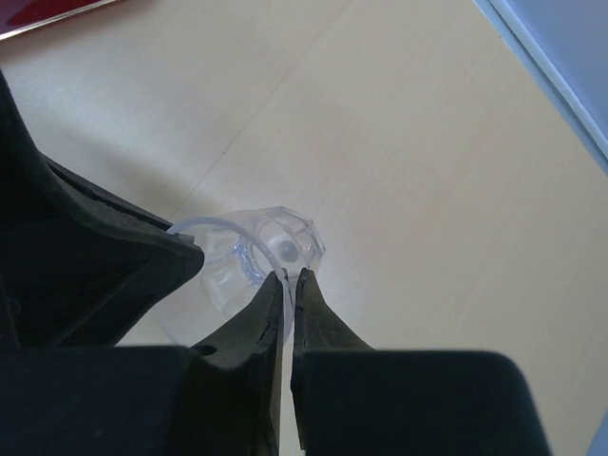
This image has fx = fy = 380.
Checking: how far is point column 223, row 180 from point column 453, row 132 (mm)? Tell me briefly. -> A string stretched from point column 223, row 180 to point column 453, row 132 would measure 240mm.
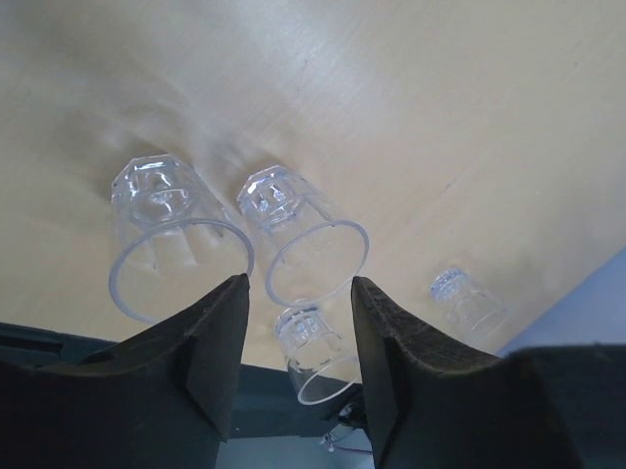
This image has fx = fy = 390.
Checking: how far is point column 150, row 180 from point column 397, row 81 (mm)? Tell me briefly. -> A string stretched from point column 150, row 180 to point column 397, row 81 would measure 159mm.
